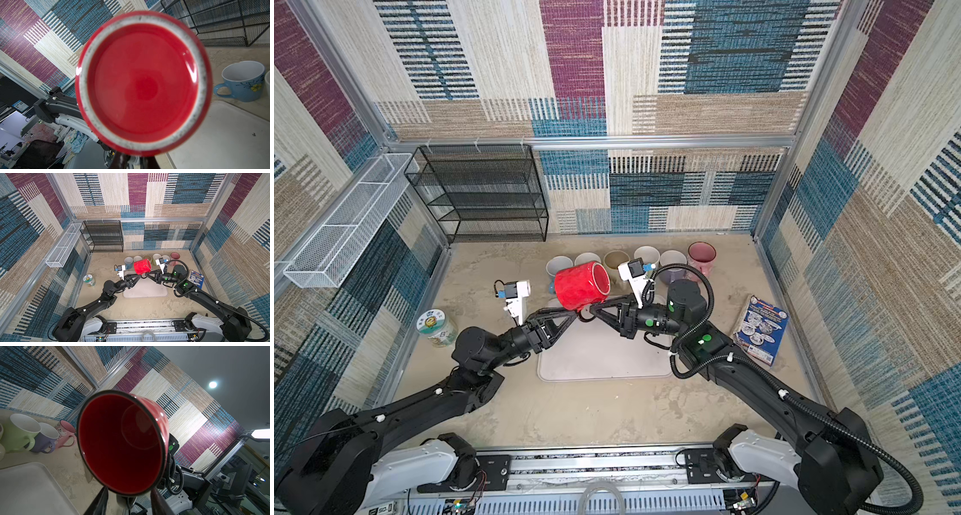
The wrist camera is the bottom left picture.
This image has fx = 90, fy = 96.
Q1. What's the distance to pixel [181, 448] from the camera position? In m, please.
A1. 0.696 m

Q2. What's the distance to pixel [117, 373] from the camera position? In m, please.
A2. 0.785 m

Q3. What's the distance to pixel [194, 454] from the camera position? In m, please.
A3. 0.688 m

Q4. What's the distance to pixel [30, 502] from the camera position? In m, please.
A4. 0.251 m

